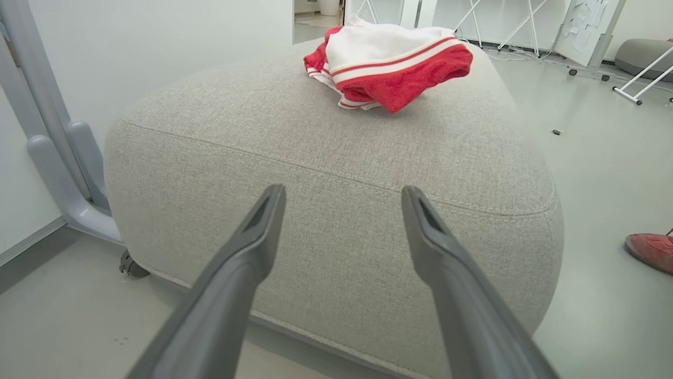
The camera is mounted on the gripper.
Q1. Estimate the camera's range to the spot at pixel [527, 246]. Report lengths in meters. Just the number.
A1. 0.246

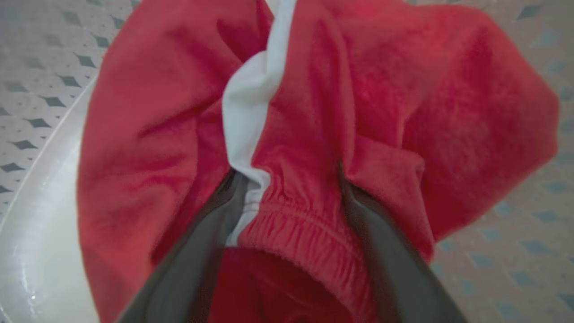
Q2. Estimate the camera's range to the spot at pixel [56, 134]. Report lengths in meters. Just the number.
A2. 0.102

